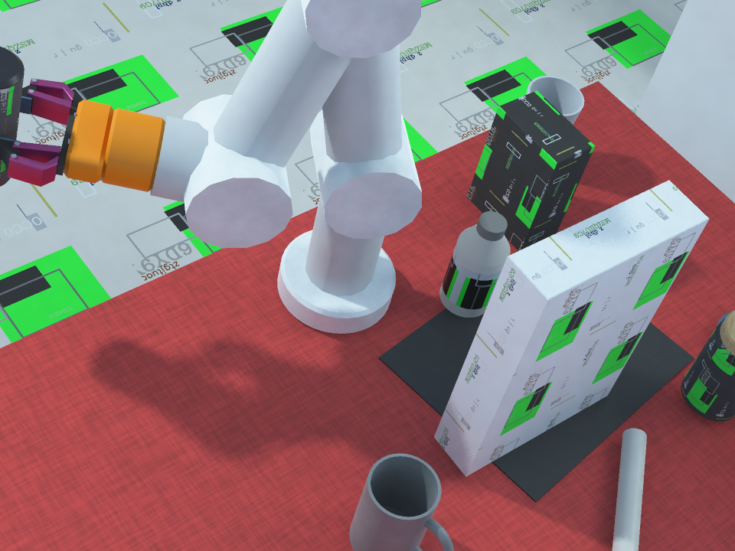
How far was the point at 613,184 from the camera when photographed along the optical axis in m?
1.568

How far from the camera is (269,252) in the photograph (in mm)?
1399

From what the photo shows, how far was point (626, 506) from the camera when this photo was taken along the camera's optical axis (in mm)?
1241

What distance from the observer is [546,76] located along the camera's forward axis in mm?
1512

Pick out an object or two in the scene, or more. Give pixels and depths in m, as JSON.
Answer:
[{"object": "box", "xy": [530, 168], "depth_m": 1.392}]

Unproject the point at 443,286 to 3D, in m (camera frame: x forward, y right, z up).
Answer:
(1.384, 0.084, -0.012)

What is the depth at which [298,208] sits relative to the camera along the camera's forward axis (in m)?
2.423

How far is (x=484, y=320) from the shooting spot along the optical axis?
112.6cm

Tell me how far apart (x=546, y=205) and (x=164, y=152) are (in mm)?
490

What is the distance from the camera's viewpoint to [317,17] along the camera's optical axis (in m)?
1.012

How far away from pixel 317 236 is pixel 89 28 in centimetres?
152.6

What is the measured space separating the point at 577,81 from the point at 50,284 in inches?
50.10

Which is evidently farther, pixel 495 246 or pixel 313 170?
pixel 313 170

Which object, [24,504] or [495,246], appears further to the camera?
[495,246]

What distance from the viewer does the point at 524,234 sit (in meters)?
1.444

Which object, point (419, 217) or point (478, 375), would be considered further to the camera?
point (419, 217)

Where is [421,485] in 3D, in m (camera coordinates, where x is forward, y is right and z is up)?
(1.166, 0.050, -0.194)

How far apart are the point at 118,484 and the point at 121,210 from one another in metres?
1.219
